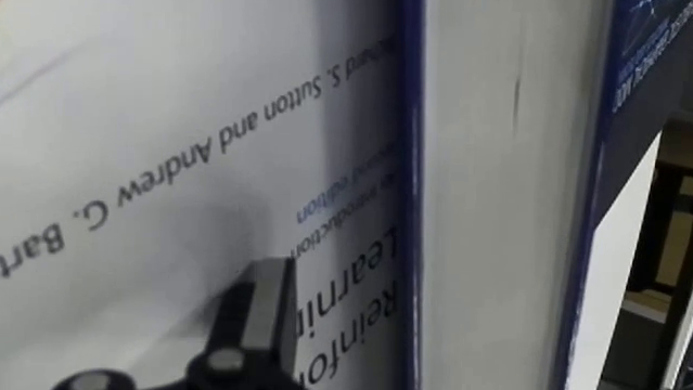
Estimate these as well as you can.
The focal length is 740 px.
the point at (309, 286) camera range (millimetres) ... 174
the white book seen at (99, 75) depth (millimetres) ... 108
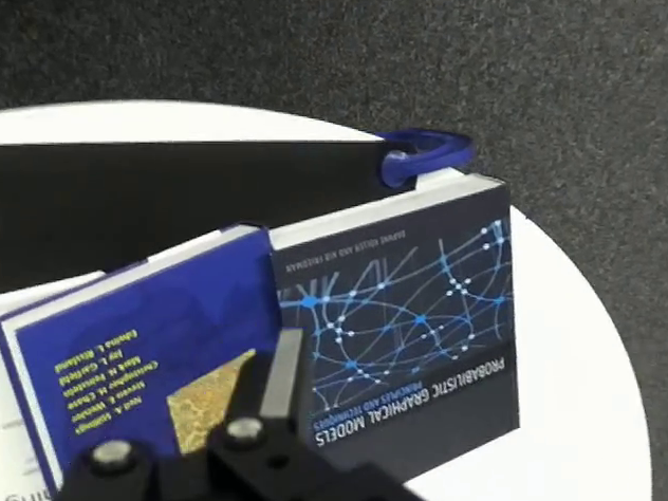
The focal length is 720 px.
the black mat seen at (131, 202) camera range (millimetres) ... 493
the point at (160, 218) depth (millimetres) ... 504
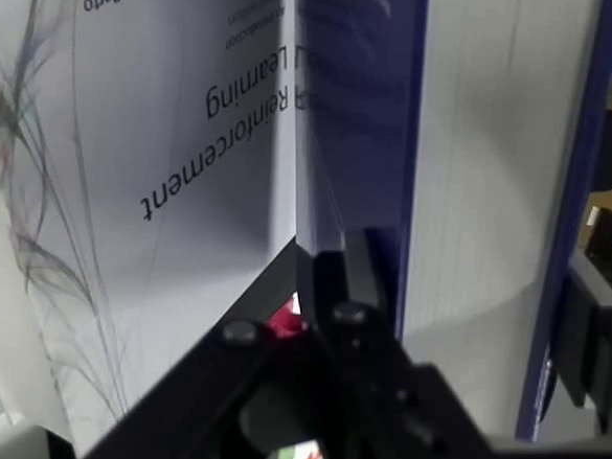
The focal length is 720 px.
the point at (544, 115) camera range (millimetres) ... 131
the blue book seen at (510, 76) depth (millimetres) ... 128
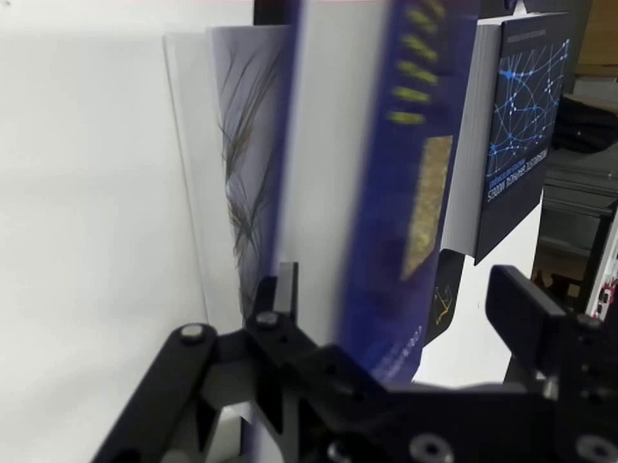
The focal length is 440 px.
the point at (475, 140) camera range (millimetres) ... 407
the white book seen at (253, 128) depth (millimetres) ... 207
